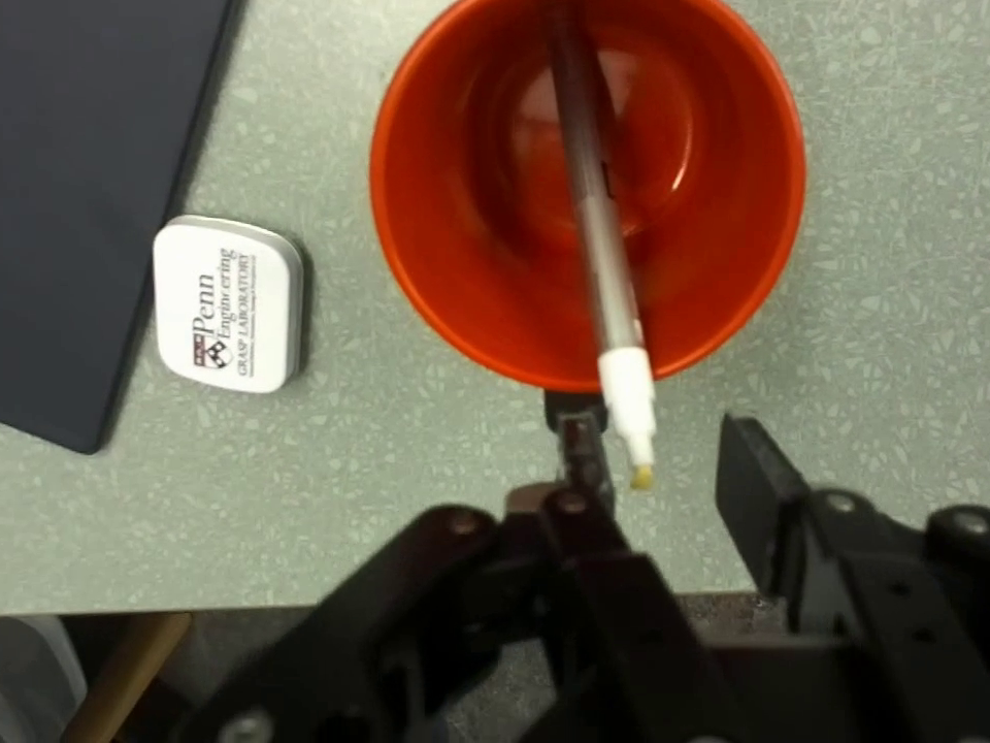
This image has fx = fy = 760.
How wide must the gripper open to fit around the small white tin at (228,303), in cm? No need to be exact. around 5 cm
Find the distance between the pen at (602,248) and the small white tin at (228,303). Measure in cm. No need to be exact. around 15 cm
